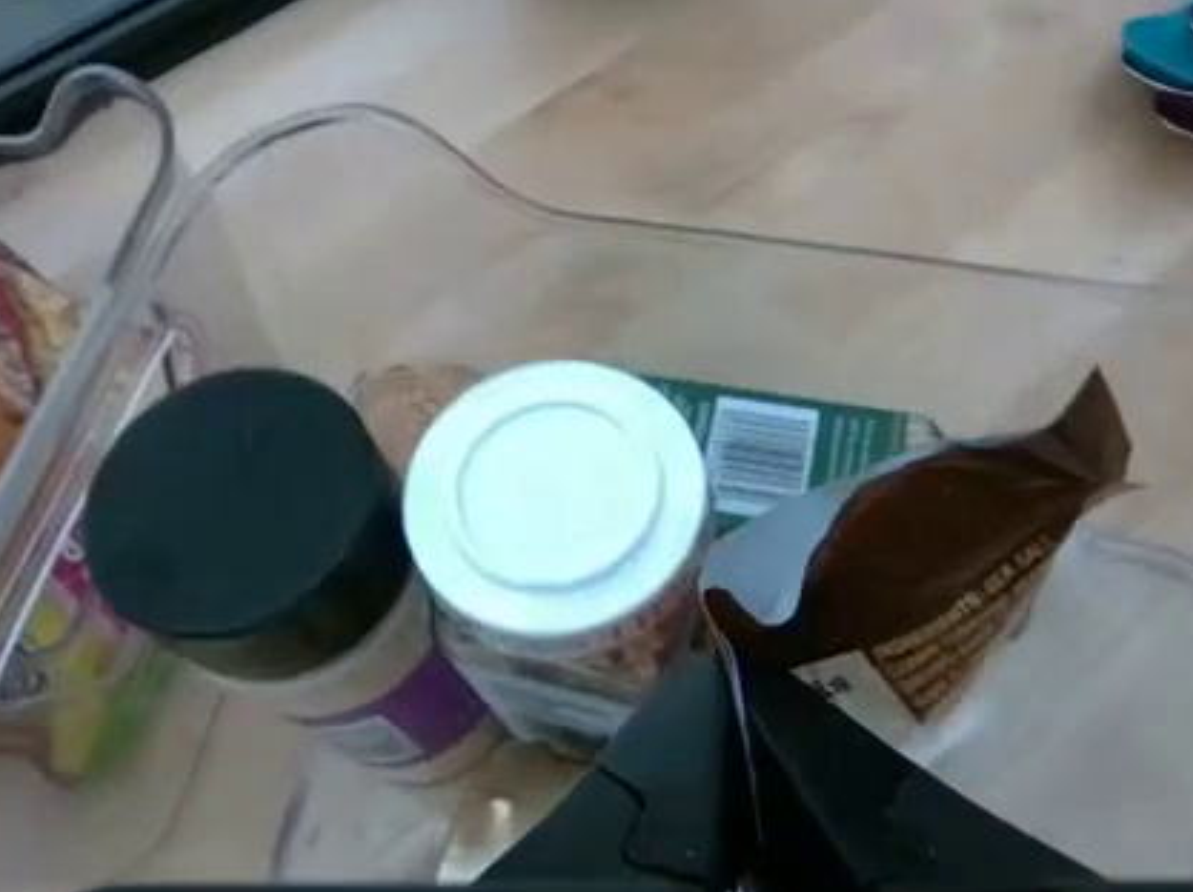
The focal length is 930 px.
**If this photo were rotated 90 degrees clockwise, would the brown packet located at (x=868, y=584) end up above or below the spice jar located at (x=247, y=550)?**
below

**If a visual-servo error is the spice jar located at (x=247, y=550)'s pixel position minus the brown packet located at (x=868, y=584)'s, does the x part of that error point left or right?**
left

